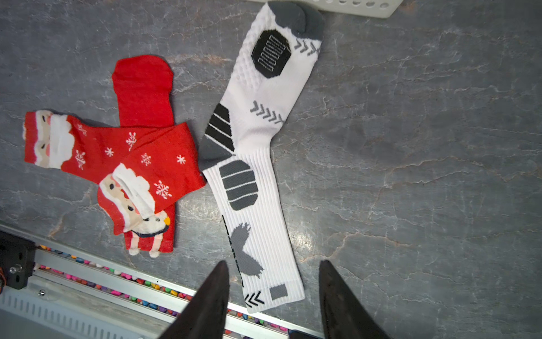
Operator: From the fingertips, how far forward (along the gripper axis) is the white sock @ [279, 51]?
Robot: Approx. 20.4 centimeters.
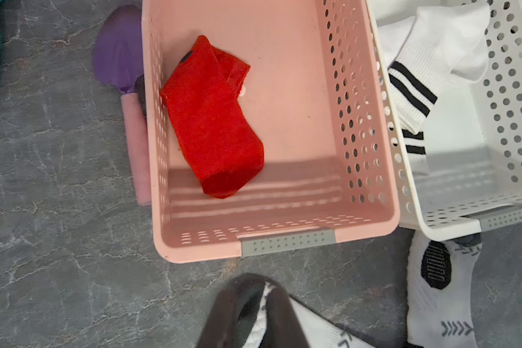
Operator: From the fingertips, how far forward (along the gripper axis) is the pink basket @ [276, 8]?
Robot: Approx. 34.1 centimeters.
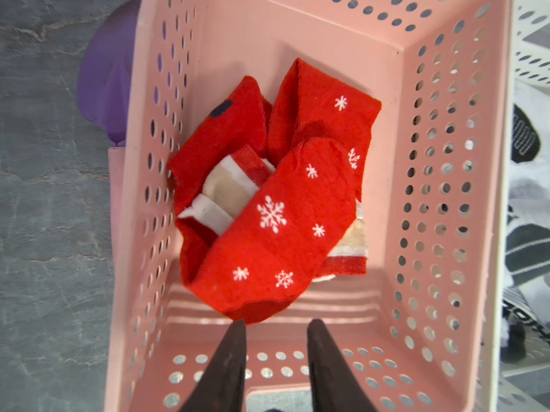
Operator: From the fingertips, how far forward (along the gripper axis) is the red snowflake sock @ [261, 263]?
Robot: Approx. 6.1 centimeters.
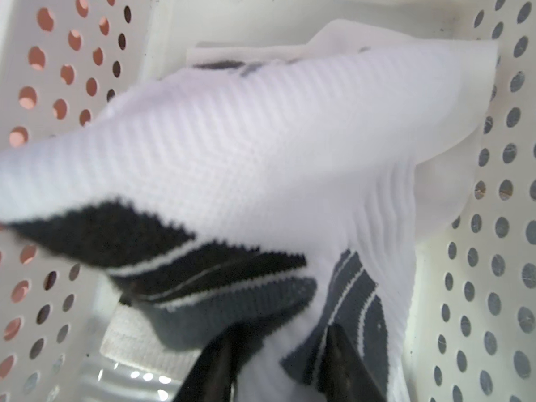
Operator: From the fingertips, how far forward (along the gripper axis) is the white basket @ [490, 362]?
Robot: Approx. 1.6 centimeters.
